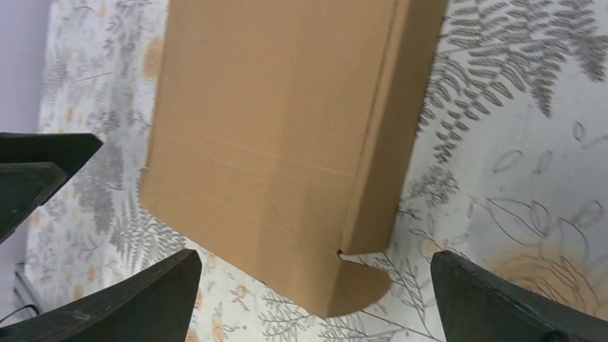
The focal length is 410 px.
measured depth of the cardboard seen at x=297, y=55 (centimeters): 20.0
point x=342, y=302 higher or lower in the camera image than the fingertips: lower
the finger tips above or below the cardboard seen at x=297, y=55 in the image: below
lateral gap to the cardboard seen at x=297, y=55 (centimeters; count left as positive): 0.9
